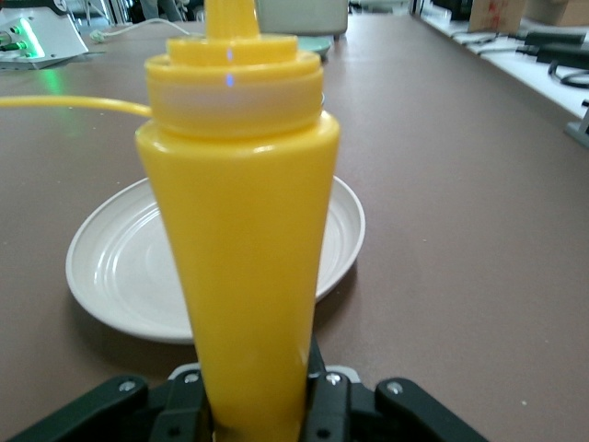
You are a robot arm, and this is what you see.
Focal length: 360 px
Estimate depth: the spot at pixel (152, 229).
27.5 cm
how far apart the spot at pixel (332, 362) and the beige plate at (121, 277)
14.3 cm
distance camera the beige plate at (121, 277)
22.8 cm
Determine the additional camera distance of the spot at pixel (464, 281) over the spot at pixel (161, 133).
15.5 cm
